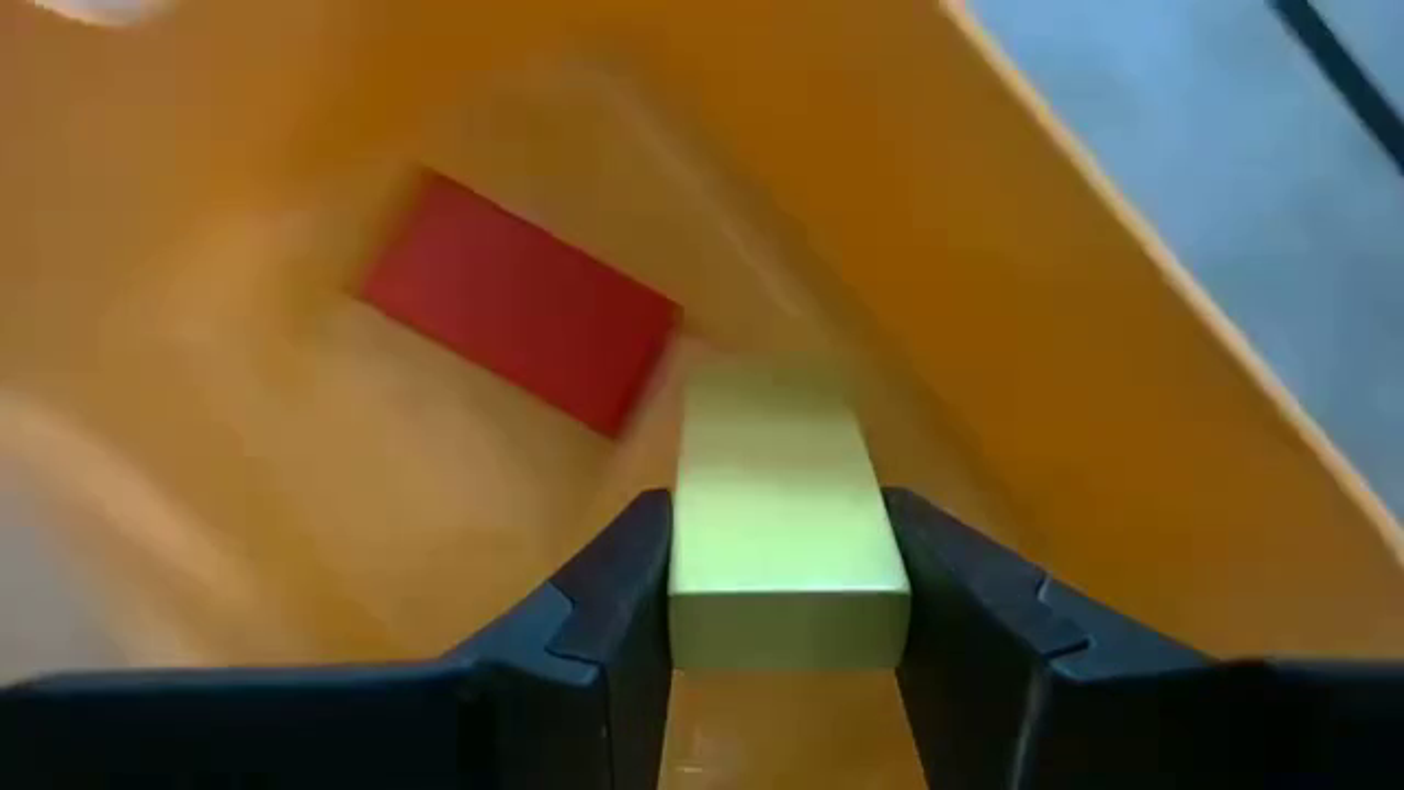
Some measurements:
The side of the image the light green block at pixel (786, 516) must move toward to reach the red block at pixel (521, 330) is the left.
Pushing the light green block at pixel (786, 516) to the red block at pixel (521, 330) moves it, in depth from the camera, farther
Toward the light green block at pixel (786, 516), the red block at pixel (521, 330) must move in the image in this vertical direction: down.
